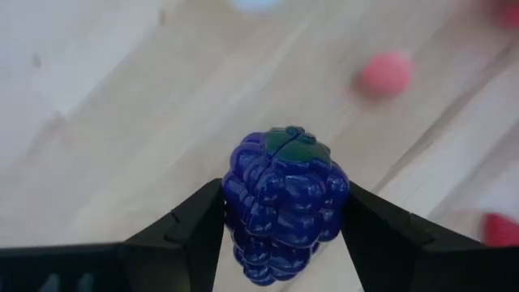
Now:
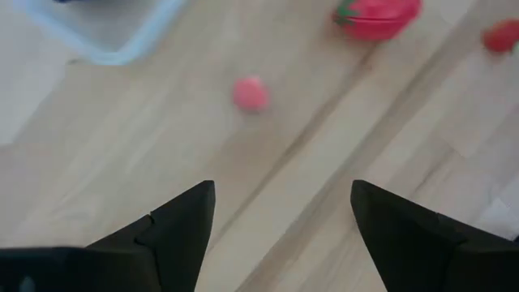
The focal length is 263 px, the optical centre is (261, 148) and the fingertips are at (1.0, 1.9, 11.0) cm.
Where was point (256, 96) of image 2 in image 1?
[400, 78]
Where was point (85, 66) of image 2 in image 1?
[178, 20]
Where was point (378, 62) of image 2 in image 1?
out of view
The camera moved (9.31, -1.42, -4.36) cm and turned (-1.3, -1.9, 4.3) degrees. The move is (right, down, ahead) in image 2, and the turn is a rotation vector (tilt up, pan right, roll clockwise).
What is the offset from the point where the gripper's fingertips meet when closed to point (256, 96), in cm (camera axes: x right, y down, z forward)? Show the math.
Same point in image 1: (400, 78)
Lens distortion: small
Without the rotation = (400, 78) rotated by (1.3, 1.9, -4.3) degrees = (406, 59)
Parallax in x = 406 - 256 = 150 px
Pixels from centre = 406 - 261 = 145 px
Depth = (focal length × move right - pixels from centre × move ahead) / parallax = (263 × 9.31 - 145 × (-4.36)) / 150 = (2448.53 - (-632.2)) / 150 = 3080.73 / 150 = 20.5 cm
Right of the camera = (x - centre x) × depth / focal length = (256 - 261) × 20.5 / 263 = -0.4 cm
Down from the camera = (y - centre y) × depth / focal length = (96 - 148) × 20.5 / 263 = -4.1 cm
Offset = (right, down, depth) - fingertips = (-0.4, -4.1, 20.5) - (1.0, 1.9, 11.0) = (-1.4, -6.0, 9.5) cm
Between the fingers? no
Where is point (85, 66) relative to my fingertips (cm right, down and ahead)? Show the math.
Same point in image 1: (178, 20)
Lens distortion: small
Without the rotation = (178, 20) rotated by (1.3, 1.9, -4.3) degrees = (177, 20)
Parallax in x = 177 - 85 = 92 px
Pixels from centre = 177 - 261 = -84 px
Depth = (focal length × move right - pixels from centre × move ahead) / parallax = (263 × 9.31 - (-84) × (-4.36)) / 92 = (2448.53 - 366.24) / 92 = 2082.29 / 92 = 22.6 cm
Right of the camera ≈ -15.3 cm
Down from the camera ≈ -7.1 cm
Offset = (right, down, depth) - fingertips = (-15.3, -7.1, 22.6) - (1.0, 1.9, 11.0) = (-16.3, -9.0, 11.6) cm
Between the fingers? no
